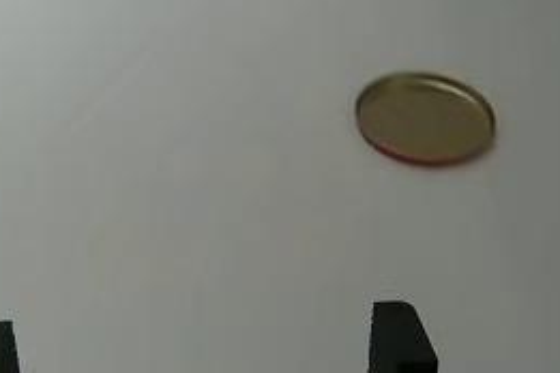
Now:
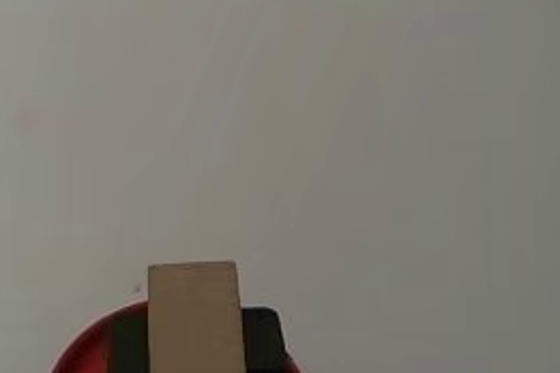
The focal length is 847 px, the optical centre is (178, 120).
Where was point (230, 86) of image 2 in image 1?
[182, 311]
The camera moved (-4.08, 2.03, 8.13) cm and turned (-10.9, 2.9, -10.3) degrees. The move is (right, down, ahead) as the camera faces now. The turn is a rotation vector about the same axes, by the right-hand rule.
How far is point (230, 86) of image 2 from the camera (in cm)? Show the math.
Match in image 1: (182, 311)
Lens distortion: small
With the camera's turn undone = (182, 311) rotated by (10.9, -2.9, 10.3) degrees = (120, 142)
Disparity in x = 120 − 230 = -110 px
Pixels from centre = 120 − 178 = -58 px
Depth = (focal length × move right − pixels from centre × move ahead) ÷ disparity = (847 × (-4.08) − (-58) × 8.13) ÷ (-110) = (-3455.76 − (-471.54)) ÷ (-110) = -2984.22 ÷ (-110) = 27.1 cm
